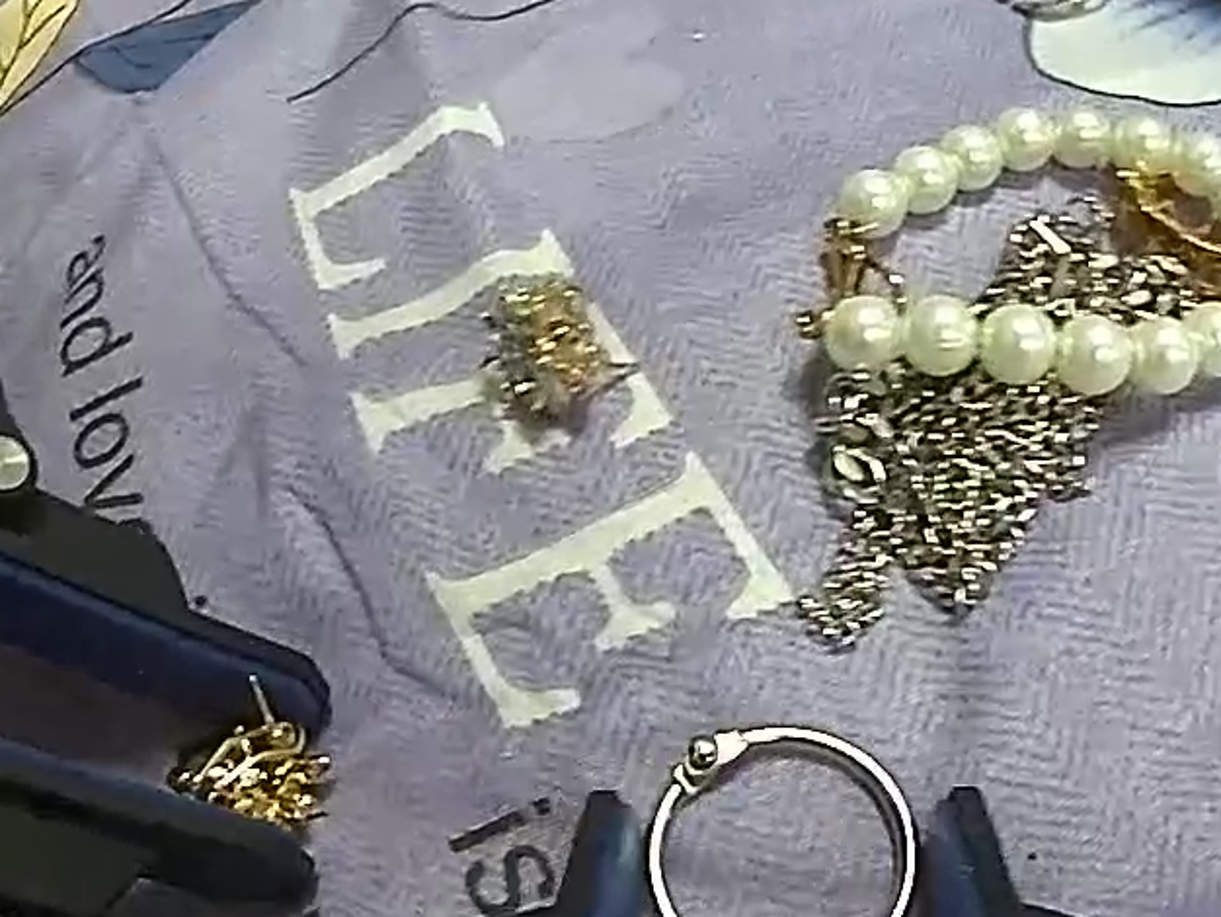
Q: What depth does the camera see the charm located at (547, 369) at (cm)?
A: 15.3 centimetres.
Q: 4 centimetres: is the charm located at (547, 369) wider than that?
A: No.
